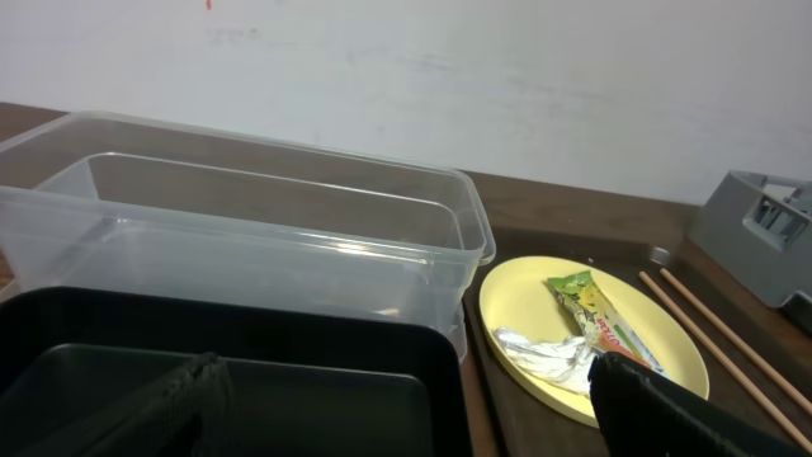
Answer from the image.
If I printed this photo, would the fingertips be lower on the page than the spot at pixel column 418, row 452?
No.
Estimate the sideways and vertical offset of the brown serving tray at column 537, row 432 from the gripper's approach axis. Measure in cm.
Right by 8.5 cm and down by 16.7 cm.
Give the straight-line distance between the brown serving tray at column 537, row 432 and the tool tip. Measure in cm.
21.9 cm.
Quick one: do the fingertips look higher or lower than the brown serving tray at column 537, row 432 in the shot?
Higher.
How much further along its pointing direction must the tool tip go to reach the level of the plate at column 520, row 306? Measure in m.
0.230 m.
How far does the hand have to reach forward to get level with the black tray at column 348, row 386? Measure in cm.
12.8 cm.
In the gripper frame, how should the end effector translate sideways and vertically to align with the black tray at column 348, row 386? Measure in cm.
Left by 4.0 cm and down by 14.1 cm.
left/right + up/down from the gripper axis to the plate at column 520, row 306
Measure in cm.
Right by 10.0 cm and down by 15.2 cm.
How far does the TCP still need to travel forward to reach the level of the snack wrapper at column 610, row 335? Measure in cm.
20.3 cm.
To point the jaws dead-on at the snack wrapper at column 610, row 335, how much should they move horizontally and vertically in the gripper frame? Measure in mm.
Right by 172 mm and down by 162 mm.
